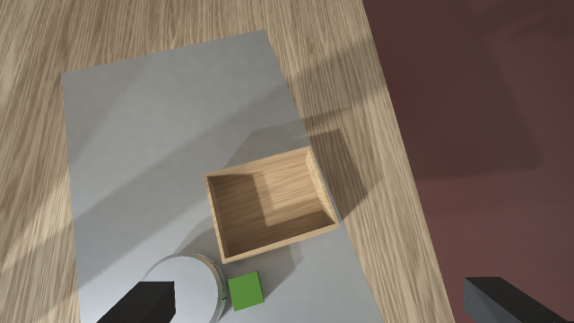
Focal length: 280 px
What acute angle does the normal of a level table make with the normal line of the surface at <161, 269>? around 1°
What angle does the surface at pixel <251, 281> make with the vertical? around 90°
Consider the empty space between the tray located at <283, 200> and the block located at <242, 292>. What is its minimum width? around 1.6 centimeters
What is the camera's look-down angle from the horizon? around 69°
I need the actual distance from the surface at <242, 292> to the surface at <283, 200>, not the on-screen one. around 11.3 centimeters
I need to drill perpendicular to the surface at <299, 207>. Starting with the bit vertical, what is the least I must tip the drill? around 0°
